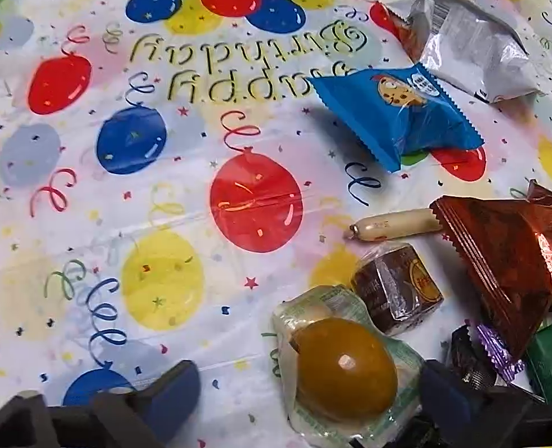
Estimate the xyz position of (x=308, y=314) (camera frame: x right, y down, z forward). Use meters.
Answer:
(0.012, 0.035, 0.162)

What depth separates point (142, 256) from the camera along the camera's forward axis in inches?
7.19

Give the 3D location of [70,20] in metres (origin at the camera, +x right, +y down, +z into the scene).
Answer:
(-0.149, -0.149, 0.253)

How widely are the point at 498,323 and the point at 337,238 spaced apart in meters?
0.09

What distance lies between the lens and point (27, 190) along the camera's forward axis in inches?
7.50

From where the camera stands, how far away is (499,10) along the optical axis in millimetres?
336

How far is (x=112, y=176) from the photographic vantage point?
0.654 feet

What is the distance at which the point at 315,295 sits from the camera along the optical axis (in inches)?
6.55

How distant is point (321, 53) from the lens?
0.26m

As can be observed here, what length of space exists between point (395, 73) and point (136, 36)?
0.17 meters

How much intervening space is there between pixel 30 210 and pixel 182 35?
0.15 meters

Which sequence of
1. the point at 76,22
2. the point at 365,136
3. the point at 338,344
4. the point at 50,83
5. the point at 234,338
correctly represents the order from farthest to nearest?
the point at 76,22, the point at 50,83, the point at 365,136, the point at 234,338, the point at 338,344

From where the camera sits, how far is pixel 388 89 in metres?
0.20

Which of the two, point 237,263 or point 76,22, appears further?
point 76,22

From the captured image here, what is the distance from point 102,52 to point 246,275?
0.18 meters

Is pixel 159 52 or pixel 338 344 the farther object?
pixel 159 52

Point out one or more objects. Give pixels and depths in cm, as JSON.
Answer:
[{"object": "sealed brown egg", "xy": [346, 375], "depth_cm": 14.5}]

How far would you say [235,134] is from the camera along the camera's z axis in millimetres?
220
